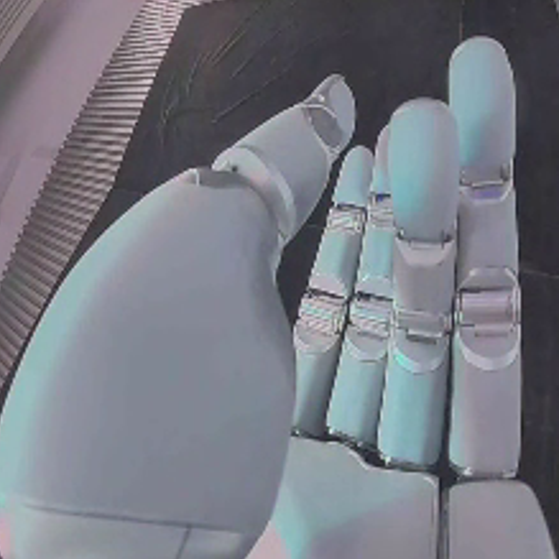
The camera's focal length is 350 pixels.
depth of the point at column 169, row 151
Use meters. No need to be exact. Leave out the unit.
0.92
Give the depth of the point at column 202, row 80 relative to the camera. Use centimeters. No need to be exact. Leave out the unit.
96
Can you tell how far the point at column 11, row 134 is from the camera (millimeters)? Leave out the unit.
1157
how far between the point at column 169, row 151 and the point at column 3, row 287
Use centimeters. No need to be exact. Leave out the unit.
75
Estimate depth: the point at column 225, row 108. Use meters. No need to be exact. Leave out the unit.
0.90
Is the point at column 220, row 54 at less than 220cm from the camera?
Yes.
